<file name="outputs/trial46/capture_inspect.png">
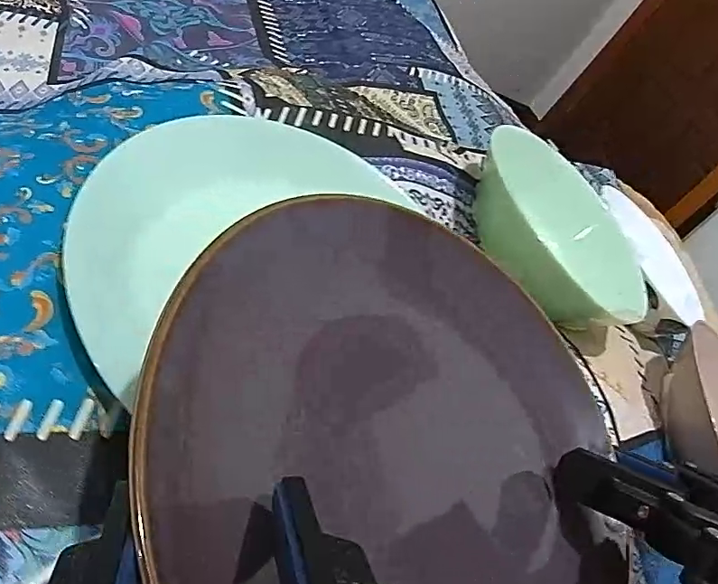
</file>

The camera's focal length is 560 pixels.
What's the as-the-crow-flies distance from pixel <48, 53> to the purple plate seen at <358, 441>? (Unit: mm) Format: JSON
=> {"estimate_mm": 370}
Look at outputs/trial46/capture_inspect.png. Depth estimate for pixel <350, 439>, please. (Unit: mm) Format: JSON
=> {"estimate_mm": 147}
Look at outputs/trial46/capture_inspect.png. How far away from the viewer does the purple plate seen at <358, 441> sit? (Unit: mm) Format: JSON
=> {"estimate_mm": 148}
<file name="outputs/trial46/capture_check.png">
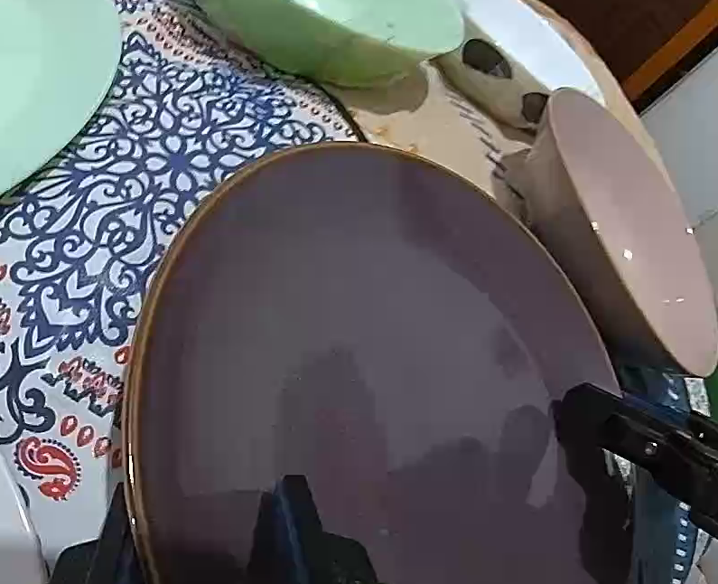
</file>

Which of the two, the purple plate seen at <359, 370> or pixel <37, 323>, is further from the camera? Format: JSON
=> {"estimate": "purple plate seen at <359, 370>"}
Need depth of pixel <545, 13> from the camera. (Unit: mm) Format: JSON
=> {"estimate_mm": 439}
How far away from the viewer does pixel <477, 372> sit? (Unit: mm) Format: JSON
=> {"estimate_mm": 188}
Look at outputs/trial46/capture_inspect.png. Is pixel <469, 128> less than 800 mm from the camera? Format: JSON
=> {"estimate": true}
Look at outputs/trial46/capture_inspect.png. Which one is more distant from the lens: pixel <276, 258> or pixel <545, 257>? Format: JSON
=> {"estimate": "pixel <545, 257>"}
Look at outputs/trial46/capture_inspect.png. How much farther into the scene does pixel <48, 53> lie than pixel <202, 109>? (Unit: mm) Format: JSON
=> {"estimate_mm": 67}
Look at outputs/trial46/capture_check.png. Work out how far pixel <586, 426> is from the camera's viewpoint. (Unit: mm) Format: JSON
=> {"estimate_mm": 192}
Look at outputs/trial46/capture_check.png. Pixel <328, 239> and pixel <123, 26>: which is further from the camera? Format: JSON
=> {"estimate": "pixel <123, 26>"}
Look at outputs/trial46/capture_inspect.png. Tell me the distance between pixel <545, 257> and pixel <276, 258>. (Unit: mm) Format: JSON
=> {"estimate_mm": 182}
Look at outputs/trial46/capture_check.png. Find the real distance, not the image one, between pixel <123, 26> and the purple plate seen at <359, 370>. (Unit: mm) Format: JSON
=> {"estimate_mm": 161}
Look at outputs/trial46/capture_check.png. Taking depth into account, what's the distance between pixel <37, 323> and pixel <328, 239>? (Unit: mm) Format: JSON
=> {"estimate_mm": 85}
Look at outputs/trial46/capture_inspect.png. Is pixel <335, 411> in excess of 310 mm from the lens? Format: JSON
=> {"estimate": false}
